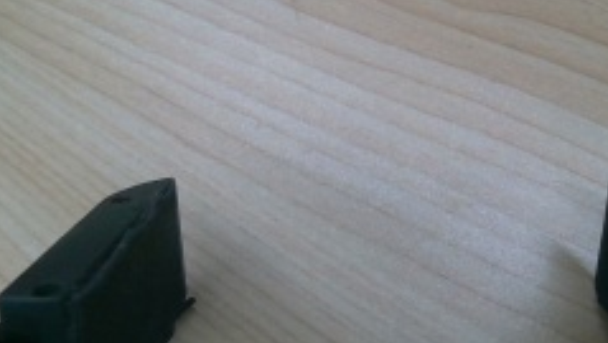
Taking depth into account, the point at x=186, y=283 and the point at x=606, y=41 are 111 millimetres apart.
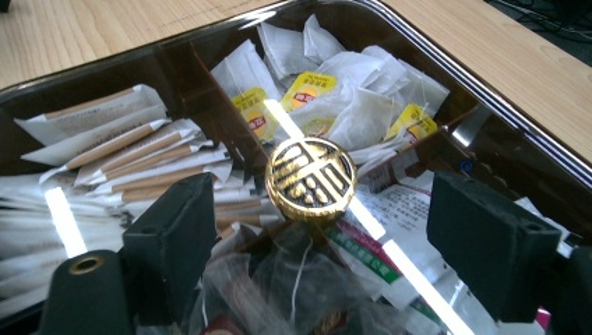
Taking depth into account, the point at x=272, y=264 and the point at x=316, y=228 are 24 millimetres apart.
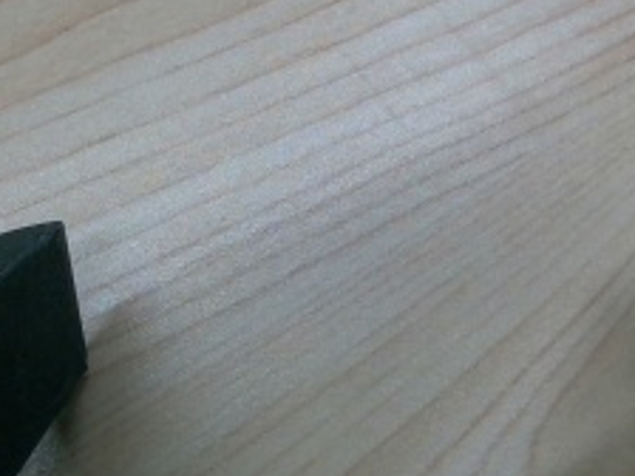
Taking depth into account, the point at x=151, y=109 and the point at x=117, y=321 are 40 millimetres apart.
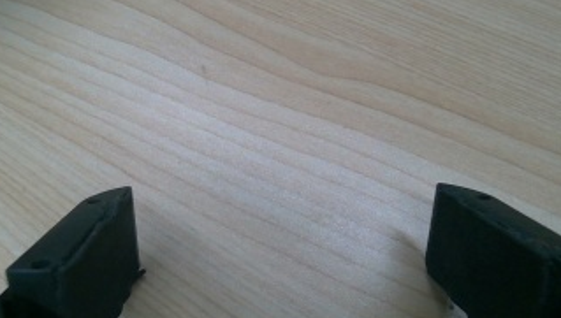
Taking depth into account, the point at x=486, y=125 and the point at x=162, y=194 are 108 millimetres apart.
